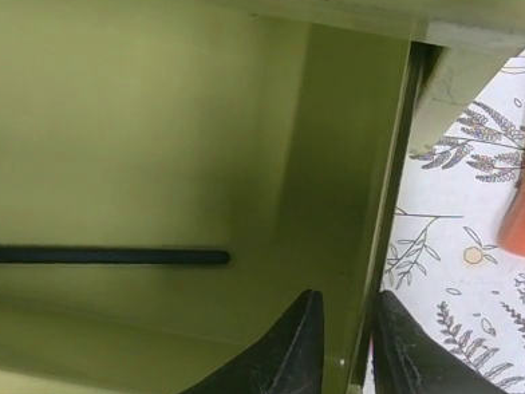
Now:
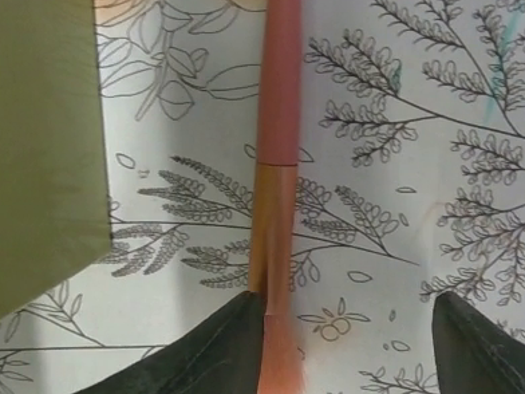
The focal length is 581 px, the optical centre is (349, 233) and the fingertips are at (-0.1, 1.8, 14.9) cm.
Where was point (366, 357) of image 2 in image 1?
out of view
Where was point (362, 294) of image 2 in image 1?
out of view
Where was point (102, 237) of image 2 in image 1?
[422, 144]
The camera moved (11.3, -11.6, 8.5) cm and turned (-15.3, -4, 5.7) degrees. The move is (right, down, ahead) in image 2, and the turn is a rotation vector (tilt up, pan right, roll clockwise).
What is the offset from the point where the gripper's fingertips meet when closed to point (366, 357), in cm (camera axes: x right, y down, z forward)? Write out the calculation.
In image 1: out of view, so can't triangulate
Estimated depth ≈ 16.7 cm
Right of the camera = (x - centre x) · depth / focal length = (366 - 349) · 16.7 / 581 = 0.5 cm
Down from the camera = (y - centre y) · depth / focal length = (357 - 233) · 16.7 / 581 = 3.6 cm
From the fingertips = (right, down, depth) - fingertips = (0.5, 3.6, 16.7) - (-0.1, 1.8, 14.9) = (0.6, 1.8, 1.8) cm
Between the fingers? no
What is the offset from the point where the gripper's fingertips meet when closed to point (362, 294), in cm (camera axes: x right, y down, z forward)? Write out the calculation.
In image 1: out of view, so can't triangulate
Estimated depth ≈ 16.2 cm
Right of the camera = (x - centre x) · depth / focal length = (362 - 349) · 16.2 / 581 = 0.4 cm
Down from the camera = (y - centre y) · depth / focal length = (294 - 233) · 16.2 / 581 = 1.7 cm
From the fingertips = (right, down, depth) - fingertips = (0.4, 1.7, 16.2) - (-0.1, 1.8, 14.9) = (0.5, -0.1, 1.3) cm
Between the fingers? maybe
